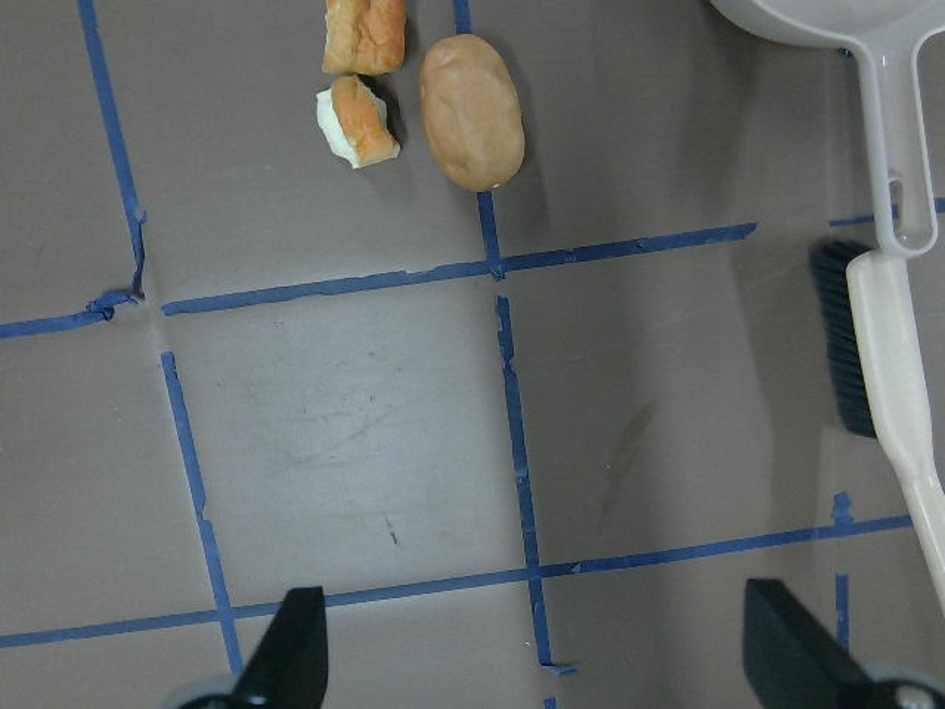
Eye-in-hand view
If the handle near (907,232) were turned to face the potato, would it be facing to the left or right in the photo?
left
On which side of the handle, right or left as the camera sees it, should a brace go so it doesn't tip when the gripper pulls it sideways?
left
